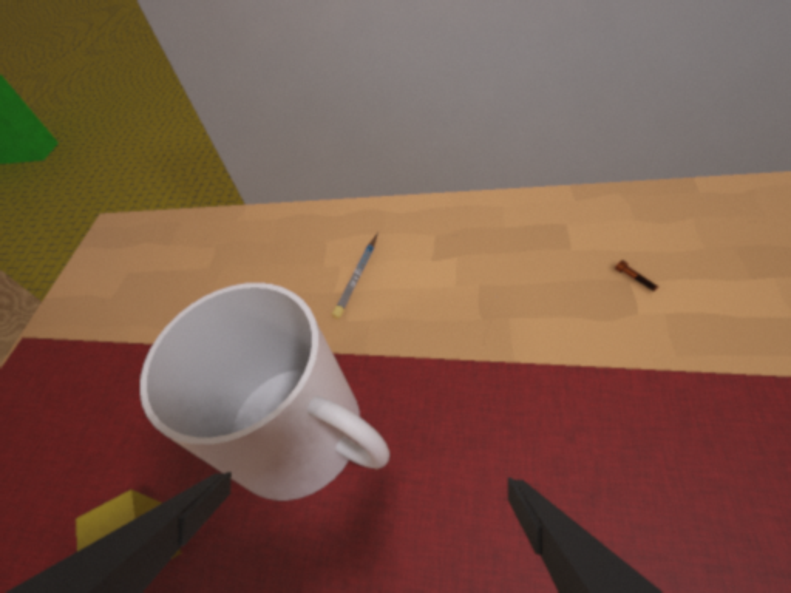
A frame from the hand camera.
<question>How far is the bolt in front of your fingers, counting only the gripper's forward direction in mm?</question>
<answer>~198 millimetres</answer>
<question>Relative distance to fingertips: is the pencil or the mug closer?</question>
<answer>the mug</answer>
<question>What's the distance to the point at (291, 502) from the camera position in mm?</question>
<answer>~278 millimetres</answer>
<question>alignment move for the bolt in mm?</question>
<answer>right: 181 millimetres, then up: 74 millimetres</answer>
